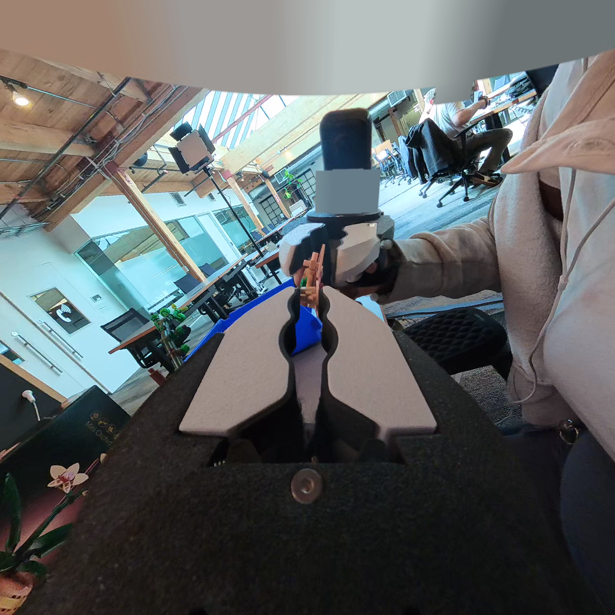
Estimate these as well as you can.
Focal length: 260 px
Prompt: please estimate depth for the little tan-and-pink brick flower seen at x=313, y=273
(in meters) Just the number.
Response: 0.145

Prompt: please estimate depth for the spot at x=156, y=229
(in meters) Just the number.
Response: 4.432

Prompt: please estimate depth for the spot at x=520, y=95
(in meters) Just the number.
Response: 2.216

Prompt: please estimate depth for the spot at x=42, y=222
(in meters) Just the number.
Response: 4.417

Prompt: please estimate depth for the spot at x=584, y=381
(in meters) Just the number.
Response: 0.197

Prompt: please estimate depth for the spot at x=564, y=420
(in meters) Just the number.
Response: 0.292

